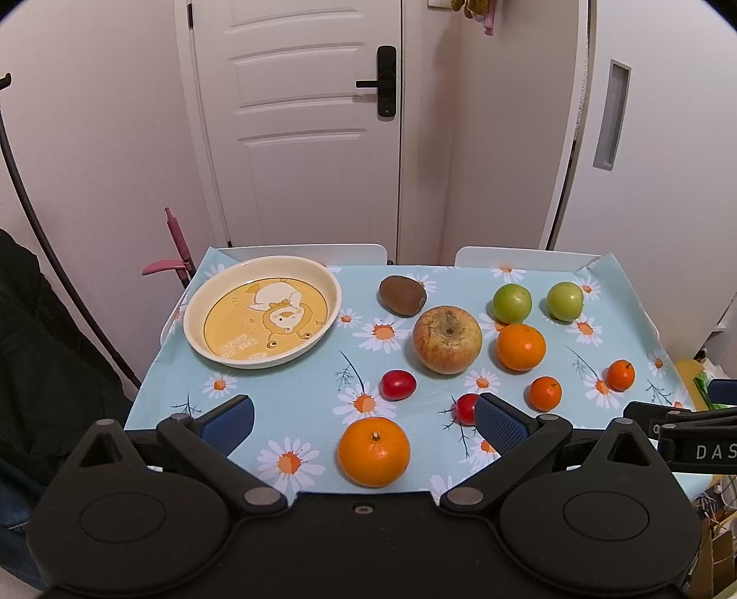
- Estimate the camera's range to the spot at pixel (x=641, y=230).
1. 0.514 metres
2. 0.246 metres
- 1
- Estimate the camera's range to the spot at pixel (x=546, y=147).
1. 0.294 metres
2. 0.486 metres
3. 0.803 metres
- 2
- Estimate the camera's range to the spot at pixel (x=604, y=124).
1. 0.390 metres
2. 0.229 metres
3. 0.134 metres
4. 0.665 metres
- 1
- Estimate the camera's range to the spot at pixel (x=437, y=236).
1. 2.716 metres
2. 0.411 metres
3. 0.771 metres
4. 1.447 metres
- 4
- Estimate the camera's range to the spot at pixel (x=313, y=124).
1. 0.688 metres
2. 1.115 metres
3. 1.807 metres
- 2
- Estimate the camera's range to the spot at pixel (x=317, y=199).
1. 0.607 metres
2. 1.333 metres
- 2
